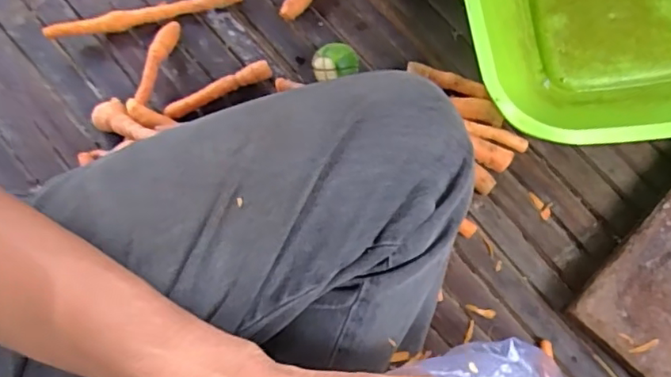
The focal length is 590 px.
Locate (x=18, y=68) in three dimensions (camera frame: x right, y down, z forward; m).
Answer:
(-0.288, -0.109, 0.585)

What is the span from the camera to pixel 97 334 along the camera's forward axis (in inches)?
11.58

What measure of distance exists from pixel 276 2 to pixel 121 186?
27.4 centimetres

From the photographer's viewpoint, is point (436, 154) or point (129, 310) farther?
point (436, 154)

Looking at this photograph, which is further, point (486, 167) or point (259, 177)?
point (486, 167)

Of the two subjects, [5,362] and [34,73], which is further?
[34,73]

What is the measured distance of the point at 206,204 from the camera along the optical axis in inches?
14.49

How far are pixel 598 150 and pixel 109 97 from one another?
43.3cm

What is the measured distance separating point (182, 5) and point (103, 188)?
0.834ft

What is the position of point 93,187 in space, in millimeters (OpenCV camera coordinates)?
(-150, 0, 389)

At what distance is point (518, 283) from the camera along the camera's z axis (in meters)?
0.483

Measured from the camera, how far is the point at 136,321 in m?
0.303

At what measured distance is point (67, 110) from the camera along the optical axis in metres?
0.571

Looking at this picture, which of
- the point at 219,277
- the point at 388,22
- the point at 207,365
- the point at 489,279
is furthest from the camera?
the point at 388,22

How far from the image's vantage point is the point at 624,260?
1.448ft

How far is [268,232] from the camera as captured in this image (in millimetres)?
357

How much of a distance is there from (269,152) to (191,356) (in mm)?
131

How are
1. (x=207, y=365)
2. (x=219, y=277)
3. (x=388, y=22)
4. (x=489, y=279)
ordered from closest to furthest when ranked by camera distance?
(x=207, y=365) → (x=219, y=277) → (x=489, y=279) → (x=388, y=22)

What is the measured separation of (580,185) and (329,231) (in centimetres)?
26.2

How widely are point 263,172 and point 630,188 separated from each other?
32.4 centimetres

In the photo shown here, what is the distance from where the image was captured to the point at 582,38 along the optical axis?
1.698 ft

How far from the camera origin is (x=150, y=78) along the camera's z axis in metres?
0.542

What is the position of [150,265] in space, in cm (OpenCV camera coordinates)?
(-10.8, 4.6, 36.2)
